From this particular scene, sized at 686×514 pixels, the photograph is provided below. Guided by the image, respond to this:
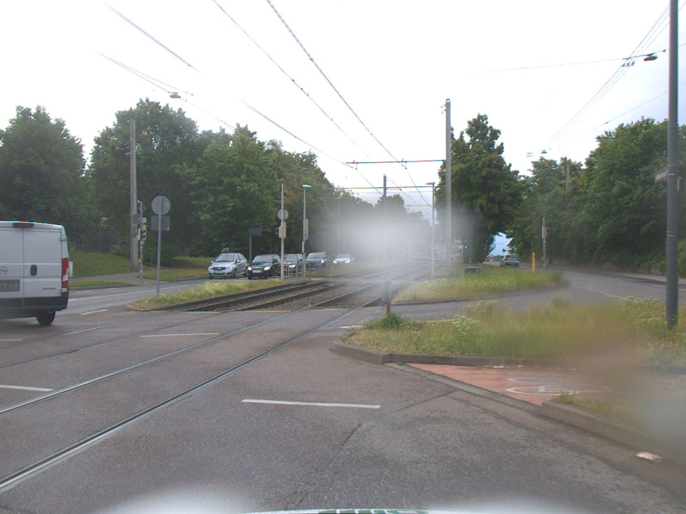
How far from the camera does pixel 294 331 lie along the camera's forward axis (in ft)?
47.0

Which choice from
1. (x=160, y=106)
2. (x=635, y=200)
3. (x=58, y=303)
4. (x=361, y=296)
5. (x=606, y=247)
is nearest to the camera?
(x=58, y=303)

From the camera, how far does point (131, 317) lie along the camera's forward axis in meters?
17.8

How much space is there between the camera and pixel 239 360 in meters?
10.5

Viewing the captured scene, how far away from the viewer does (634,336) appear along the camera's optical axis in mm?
10419

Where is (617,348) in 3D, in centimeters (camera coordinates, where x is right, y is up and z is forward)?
(387, -124, 980)

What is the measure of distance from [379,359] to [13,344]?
6.99 meters

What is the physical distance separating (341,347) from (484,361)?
2388 mm

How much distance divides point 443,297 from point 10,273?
1325 centimetres

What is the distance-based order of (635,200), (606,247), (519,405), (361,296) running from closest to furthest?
(519,405)
(361,296)
(635,200)
(606,247)

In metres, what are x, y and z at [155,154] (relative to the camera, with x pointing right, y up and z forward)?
(-14.77, 7.66, 54.29)

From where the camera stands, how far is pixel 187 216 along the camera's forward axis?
62.3 metres

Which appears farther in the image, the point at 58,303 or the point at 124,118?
the point at 124,118

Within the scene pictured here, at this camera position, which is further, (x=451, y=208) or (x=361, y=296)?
(x=451, y=208)

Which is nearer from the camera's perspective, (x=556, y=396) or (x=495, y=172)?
(x=556, y=396)

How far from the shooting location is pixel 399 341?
1074 cm

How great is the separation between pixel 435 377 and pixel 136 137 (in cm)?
5140

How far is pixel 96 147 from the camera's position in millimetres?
59120

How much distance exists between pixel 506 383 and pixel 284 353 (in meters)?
4.14

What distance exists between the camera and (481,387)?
778 cm

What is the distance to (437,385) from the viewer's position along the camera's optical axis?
26.6ft

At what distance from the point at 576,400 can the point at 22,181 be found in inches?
1546

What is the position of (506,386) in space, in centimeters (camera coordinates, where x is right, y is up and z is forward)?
(185, -139, 785)
